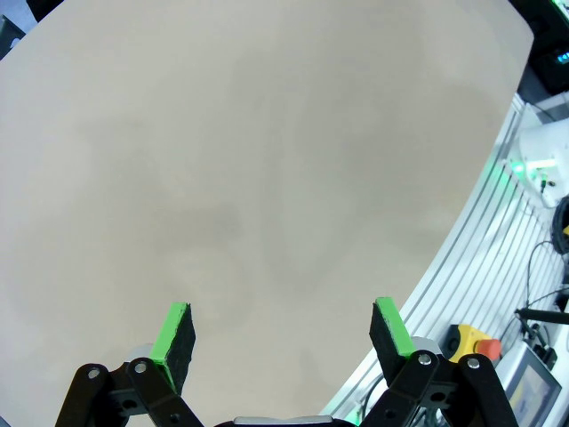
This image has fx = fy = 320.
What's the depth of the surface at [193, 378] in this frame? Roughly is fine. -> Around 30 centimeters.
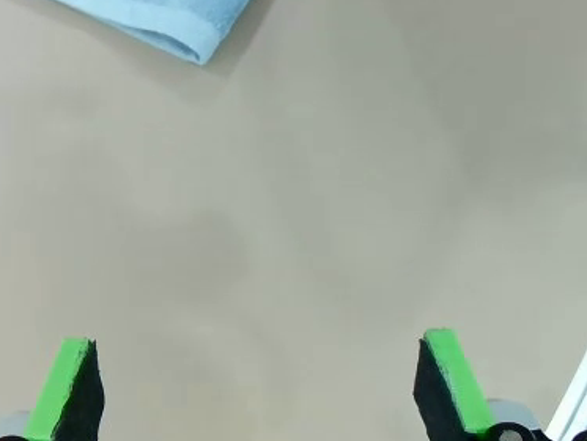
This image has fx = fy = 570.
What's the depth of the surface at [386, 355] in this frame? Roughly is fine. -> Around 33 centimeters.
